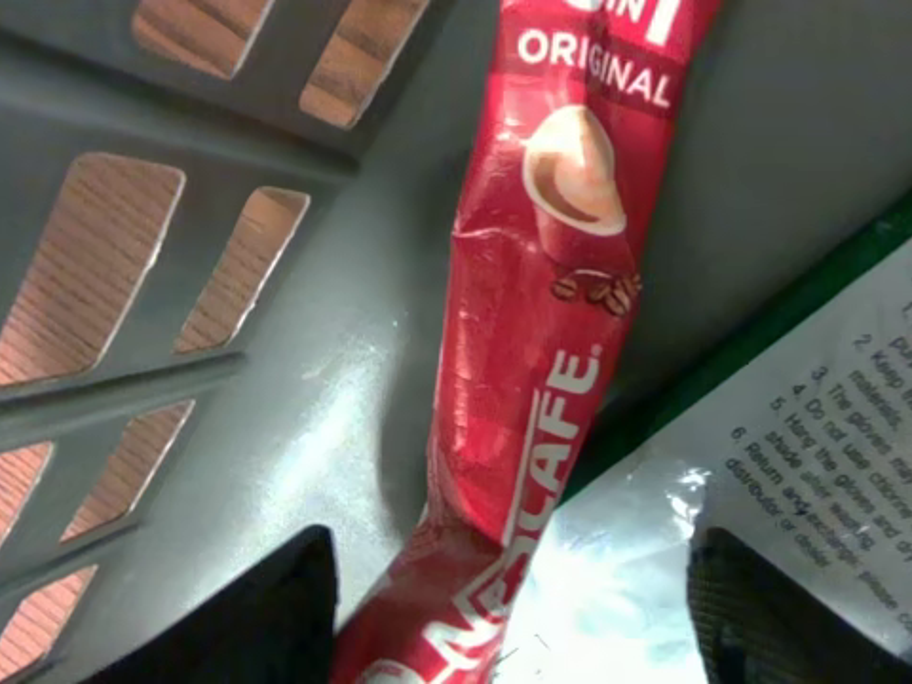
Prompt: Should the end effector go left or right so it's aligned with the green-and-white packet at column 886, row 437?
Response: right

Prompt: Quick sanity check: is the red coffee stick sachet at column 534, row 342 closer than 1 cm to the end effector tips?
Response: No.

